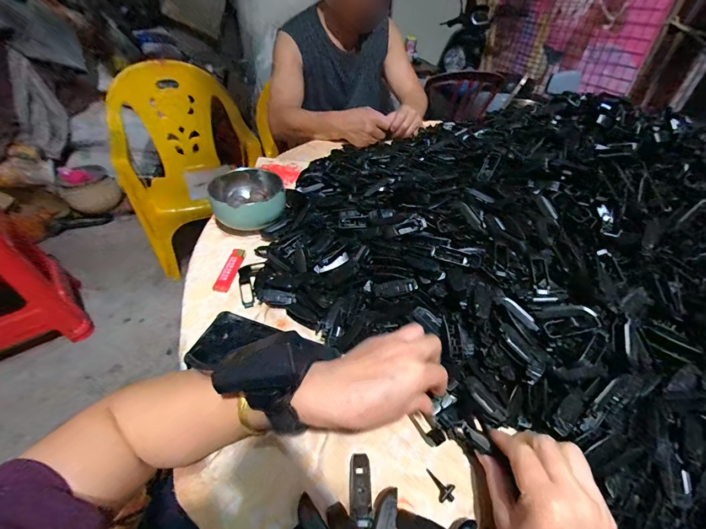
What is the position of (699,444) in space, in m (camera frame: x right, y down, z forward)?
(0.306, 0.159, 0.275)

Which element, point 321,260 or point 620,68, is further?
point 620,68

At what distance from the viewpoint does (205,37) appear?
6.426ft

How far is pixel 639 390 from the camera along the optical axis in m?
0.297

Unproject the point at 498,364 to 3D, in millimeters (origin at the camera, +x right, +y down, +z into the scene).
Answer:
(150, 104, 322)

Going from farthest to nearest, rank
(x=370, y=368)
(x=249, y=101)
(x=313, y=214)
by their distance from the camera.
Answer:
(x=249, y=101)
(x=313, y=214)
(x=370, y=368)

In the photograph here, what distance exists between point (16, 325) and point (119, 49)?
1.754 metres

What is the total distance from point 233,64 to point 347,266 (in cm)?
243.4

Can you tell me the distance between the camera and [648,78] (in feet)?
6.073

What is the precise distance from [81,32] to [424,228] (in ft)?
6.816

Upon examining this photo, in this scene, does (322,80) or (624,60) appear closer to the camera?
(322,80)

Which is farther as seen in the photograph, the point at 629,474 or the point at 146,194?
the point at 146,194

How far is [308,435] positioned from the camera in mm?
303

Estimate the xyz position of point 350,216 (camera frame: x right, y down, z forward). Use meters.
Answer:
(-0.004, -0.072, 0.463)

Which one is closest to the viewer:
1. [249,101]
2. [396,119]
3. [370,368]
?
[370,368]

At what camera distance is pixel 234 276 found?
17.54 inches

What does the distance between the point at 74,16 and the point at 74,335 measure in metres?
1.388

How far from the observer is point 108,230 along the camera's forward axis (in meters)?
1.838

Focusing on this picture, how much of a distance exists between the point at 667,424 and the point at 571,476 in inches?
5.61

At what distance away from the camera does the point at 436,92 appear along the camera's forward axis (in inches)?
55.42

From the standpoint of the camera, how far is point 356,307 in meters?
0.373

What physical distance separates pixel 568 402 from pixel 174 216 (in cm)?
150.4

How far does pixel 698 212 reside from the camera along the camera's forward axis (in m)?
0.354
